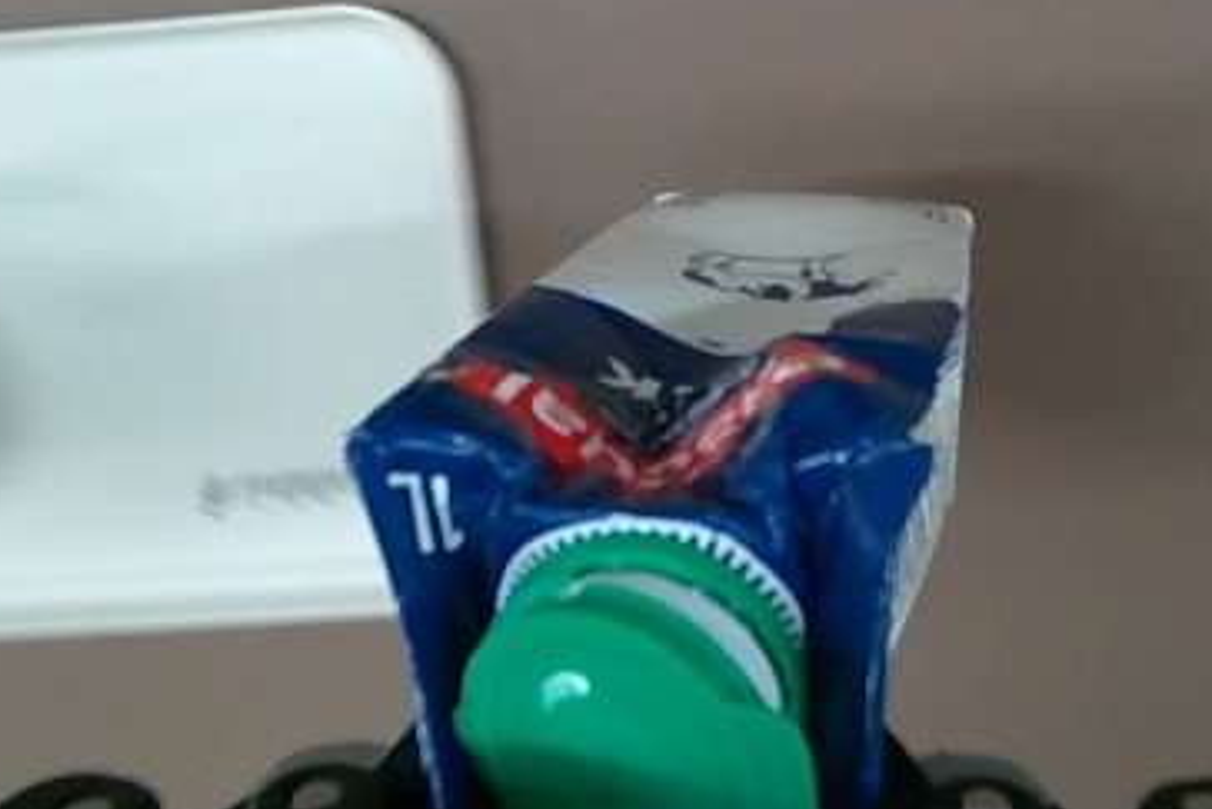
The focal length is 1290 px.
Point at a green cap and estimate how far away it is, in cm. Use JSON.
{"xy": [630, 714], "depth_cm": 10.1}
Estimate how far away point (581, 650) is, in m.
0.101
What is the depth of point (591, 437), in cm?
11.4
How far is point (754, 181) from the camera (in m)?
0.443
